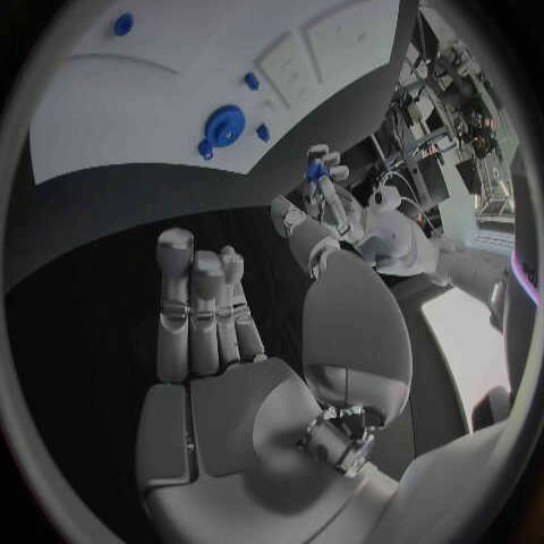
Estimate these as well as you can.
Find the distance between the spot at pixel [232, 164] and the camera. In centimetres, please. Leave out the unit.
28.7
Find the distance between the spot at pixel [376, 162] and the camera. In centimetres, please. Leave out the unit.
104.4
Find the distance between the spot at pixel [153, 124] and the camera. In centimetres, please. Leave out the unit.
11.3
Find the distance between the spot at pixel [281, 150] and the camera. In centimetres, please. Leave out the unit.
33.9
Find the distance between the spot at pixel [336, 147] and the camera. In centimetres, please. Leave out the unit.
47.8
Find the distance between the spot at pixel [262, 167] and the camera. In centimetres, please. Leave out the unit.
37.4
